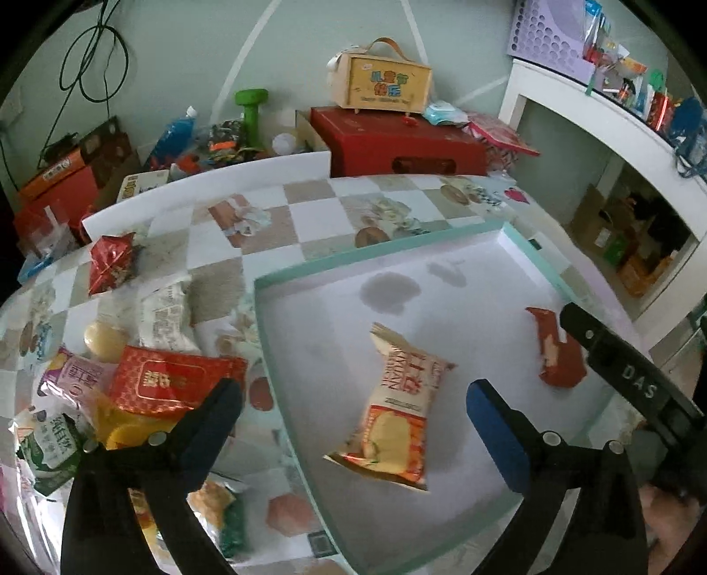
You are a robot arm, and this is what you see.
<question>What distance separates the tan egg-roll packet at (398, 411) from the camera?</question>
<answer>5.5 inches</answer>
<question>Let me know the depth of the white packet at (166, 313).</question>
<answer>7.6 inches</answer>
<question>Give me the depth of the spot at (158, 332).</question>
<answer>7.2 inches</answer>
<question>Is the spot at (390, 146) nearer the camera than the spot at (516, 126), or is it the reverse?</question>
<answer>the spot at (390, 146)</answer>
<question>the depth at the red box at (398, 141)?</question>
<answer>16.3 inches</answer>
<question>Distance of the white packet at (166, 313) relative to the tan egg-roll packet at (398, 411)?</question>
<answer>7.8 inches</answer>
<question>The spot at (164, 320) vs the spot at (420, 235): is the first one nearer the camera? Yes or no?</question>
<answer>yes</answer>
